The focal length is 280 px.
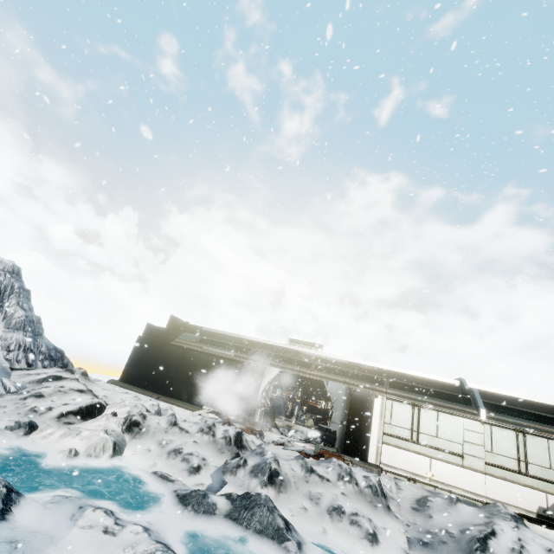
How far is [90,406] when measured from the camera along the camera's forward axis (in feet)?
31.9

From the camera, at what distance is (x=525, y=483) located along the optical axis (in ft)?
32.7

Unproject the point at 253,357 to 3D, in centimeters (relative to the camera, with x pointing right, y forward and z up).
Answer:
(-131, 1529, -442)

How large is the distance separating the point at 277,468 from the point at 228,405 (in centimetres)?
620

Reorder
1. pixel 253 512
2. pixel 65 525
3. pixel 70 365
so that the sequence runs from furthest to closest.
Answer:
pixel 70 365 > pixel 253 512 > pixel 65 525

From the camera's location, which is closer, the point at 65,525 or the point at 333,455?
the point at 65,525

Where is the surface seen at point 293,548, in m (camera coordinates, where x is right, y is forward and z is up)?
(0.33, 5.68, -5.57)

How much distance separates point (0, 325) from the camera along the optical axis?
1330 centimetres

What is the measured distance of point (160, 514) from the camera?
591cm

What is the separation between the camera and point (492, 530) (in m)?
7.27

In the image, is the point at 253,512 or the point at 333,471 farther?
the point at 333,471

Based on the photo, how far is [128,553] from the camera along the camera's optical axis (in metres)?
4.31

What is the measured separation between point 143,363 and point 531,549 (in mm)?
17116

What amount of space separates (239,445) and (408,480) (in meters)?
6.87

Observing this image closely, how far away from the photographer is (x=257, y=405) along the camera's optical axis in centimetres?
1317

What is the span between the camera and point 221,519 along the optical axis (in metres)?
6.16

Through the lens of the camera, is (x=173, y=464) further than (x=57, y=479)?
Yes

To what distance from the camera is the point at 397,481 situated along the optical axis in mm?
10633

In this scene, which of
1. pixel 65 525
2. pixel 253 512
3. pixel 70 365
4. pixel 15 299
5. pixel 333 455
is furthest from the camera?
pixel 70 365

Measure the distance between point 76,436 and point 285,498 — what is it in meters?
6.13

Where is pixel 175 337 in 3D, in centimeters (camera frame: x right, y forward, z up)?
(-633, 1723, -374)

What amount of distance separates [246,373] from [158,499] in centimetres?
805

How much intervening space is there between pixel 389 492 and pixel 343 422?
3041mm
